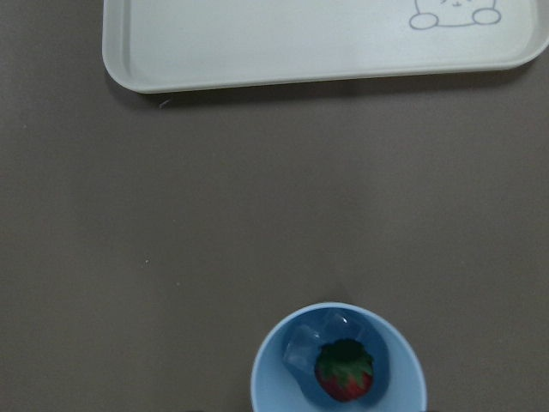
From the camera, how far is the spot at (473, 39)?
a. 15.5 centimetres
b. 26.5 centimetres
b. 26.5 centimetres

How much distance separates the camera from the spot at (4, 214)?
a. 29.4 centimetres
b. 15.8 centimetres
a. 29.4 centimetres

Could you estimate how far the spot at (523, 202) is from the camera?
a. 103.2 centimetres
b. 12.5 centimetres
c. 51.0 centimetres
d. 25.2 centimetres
d. 25.2 centimetres

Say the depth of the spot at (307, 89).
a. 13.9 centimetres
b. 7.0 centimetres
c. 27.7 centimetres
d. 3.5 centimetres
c. 27.7 centimetres

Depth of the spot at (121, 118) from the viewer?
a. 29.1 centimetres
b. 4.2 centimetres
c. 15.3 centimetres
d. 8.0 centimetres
a. 29.1 centimetres

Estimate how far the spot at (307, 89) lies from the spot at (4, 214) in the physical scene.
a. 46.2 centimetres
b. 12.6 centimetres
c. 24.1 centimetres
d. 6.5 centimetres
c. 24.1 centimetres

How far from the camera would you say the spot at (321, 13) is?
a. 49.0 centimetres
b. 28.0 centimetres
b. 28.0 centimetres

